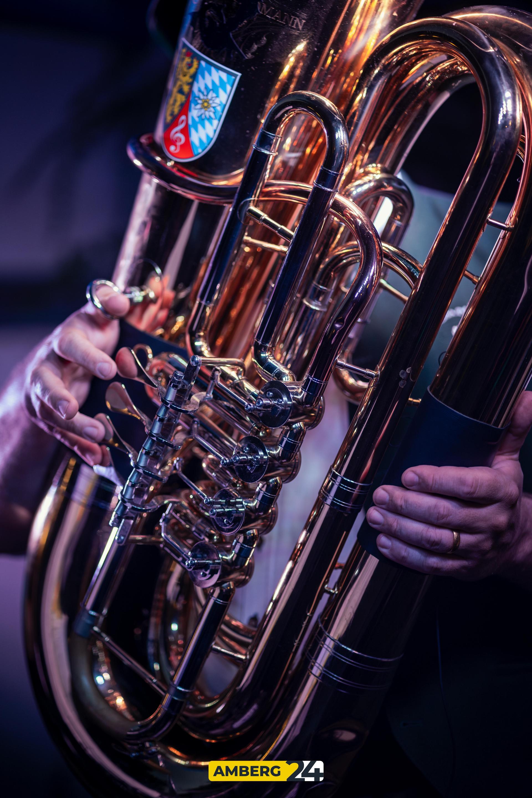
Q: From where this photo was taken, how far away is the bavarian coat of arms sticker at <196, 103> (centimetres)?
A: The bavarian coat of arms sticker at <196, 103> sits about 64.7cm away.
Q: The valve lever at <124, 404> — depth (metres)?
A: 0.690m, roughly.
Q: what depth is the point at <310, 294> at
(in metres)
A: That's 0.649m.
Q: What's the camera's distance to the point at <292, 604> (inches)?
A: 24.8in from the camera.
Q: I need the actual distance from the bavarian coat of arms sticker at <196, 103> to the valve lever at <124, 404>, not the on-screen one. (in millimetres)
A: That's roughly 246mm.
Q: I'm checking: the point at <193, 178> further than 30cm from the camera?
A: Yes
